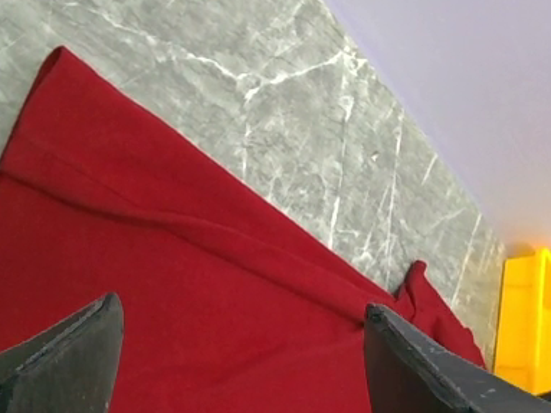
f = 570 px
Q1. Is point (433,278) less than 2000 mm from the camera? True or false?
A1. True

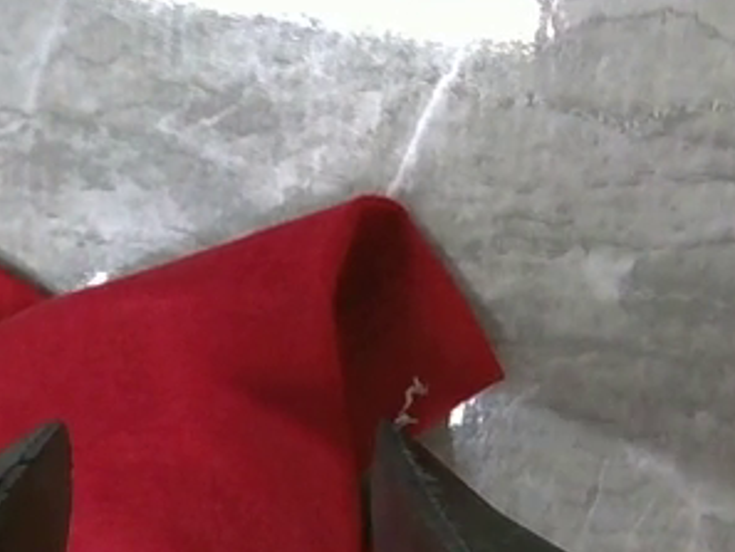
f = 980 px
Q2. Is point (273,439) less than 81 mm from the camera? True or false?
A2. False

